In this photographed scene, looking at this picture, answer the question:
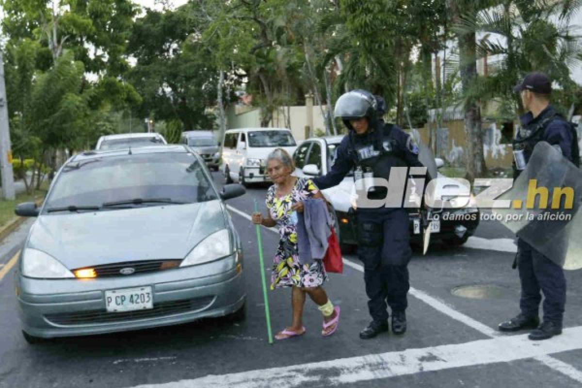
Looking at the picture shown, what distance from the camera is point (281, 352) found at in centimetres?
464

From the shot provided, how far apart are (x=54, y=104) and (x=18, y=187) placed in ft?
21.6

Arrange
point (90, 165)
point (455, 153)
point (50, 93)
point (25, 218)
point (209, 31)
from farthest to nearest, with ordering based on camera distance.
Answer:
1. point (209, 31)
2. point (455, 153)
3. point (50, 93)
4. point (25, 218)
5. point (90, 165)

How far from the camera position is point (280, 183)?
476 cm

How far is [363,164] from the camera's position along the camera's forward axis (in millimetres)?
4801

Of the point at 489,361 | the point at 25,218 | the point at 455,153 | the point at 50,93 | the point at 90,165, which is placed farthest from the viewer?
the point at 455,153

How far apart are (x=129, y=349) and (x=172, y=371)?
67cm

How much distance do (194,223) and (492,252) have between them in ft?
14.7

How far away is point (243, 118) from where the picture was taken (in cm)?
5053

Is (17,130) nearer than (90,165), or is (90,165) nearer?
(90,165)

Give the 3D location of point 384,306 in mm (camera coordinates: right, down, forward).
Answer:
(729, 873, 4941)

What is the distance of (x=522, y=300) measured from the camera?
16.2ft

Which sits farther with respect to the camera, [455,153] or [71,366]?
[455,153]

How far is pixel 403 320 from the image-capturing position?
193 inches

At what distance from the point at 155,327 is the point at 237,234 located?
1.15 meters

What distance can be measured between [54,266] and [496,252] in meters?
5.53

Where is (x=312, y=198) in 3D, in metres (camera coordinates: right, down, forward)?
(0.16, 0.03, 4.71)

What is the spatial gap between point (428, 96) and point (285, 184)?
18.6 metres

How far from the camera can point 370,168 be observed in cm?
477

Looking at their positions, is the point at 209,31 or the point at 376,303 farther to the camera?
the point at 209,31

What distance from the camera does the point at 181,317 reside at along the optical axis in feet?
15.1

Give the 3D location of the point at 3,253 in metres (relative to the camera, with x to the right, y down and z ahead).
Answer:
(-4.44, 0.92, 9.83)

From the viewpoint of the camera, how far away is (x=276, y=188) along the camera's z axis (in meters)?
4.86
